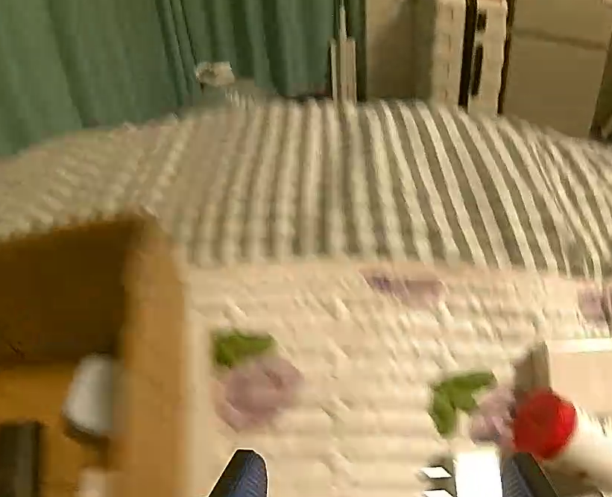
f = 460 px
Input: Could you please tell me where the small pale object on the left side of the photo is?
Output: It is inside the open brown box.
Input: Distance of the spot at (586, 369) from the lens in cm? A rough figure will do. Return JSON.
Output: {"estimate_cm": 22}
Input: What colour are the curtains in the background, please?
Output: The curtains are green.
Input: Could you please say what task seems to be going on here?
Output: The gripper seems to be moving over a bed with objects on it, perhaps to pick something up or put it in a box.
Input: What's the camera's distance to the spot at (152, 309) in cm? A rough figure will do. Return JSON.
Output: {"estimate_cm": 17}
